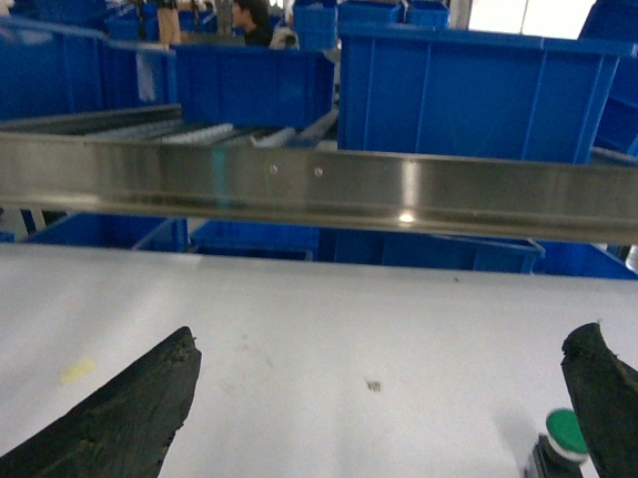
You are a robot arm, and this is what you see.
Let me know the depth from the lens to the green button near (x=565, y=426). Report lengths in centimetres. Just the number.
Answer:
30.4
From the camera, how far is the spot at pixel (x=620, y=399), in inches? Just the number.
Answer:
3.1
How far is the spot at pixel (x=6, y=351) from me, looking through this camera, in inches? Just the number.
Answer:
19.0
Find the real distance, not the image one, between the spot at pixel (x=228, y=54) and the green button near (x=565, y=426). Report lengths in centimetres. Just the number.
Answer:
93.8
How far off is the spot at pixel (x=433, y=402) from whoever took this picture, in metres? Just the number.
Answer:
0.423
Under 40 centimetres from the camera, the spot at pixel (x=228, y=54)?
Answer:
No.
